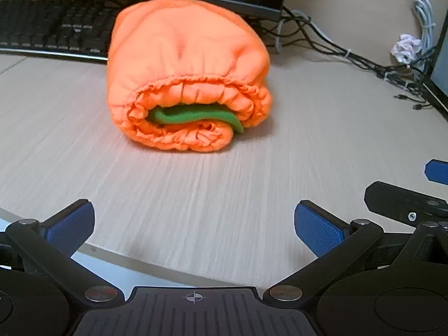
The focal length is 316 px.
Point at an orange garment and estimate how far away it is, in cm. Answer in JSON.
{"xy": [188, 59], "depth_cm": 26.6}
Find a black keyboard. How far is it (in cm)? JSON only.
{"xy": [25, 29], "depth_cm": 43.6}
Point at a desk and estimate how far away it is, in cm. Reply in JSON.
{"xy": [25, 134], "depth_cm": 28.3}
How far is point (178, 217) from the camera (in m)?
0.23
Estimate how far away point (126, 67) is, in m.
0.26
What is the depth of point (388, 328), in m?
0.04
